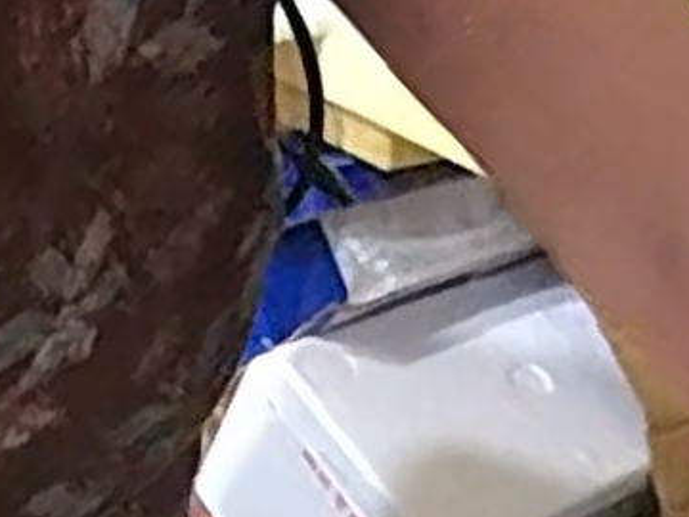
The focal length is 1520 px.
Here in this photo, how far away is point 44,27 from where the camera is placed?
0.232 meters

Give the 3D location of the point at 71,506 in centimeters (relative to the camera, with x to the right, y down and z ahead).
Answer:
(-5.6, 5.1, 31.1)

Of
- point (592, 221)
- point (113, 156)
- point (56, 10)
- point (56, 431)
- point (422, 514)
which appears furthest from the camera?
point (422, 514)

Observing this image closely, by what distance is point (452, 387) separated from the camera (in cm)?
103.5

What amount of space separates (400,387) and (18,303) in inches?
30.55

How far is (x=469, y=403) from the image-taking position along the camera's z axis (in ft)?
3.361

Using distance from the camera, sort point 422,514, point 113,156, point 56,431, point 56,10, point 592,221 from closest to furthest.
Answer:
point 56,10
point 113,156
point 56,431
point 592,221
point 422,514

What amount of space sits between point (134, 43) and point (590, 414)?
32.72 inches

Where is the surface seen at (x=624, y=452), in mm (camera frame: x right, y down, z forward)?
(181, 127, 1025)

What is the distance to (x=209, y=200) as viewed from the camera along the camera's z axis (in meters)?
0.289

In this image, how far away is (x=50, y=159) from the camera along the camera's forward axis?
0.244 m

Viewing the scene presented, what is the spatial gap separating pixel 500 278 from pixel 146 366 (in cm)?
83.6

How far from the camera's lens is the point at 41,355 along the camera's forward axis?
0.267 meters

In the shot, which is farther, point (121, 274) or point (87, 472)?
point (87, 472)

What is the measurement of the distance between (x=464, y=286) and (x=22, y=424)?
0.839 meters

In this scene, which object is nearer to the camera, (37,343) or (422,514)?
(37,343)

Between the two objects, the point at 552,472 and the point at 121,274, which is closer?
the point at 121,274

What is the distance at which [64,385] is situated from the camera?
27.6 cm

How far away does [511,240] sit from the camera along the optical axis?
1.136 meters

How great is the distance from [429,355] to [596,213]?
712 millimetres

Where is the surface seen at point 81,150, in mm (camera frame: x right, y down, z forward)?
(-44, -18, 250)

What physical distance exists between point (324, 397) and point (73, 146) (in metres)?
0.749

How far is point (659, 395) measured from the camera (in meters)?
1.039
